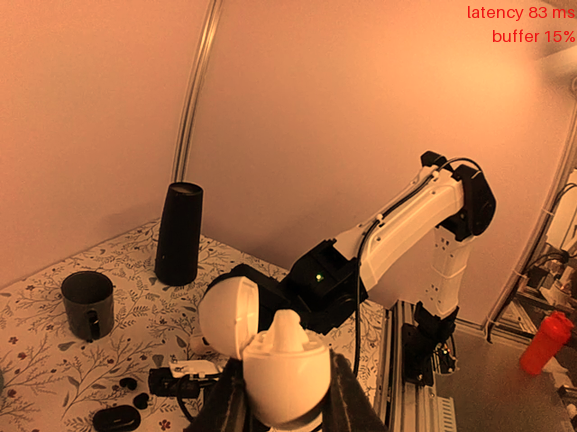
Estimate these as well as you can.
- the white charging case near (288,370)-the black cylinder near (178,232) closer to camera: the white charging case
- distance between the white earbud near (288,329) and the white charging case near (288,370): 1 cm
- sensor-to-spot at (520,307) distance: 91 cm
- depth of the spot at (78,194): 57 cm
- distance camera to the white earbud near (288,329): 7 cm
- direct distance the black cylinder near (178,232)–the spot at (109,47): 42 cm
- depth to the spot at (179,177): 91 cm
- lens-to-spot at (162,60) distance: 67 cm
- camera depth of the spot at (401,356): 57 cm
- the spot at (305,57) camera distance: 72 cm
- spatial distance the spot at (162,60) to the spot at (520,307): 145 cm
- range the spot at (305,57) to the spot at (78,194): 64 cm
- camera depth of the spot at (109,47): 50 cm
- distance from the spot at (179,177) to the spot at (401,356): 78 cm
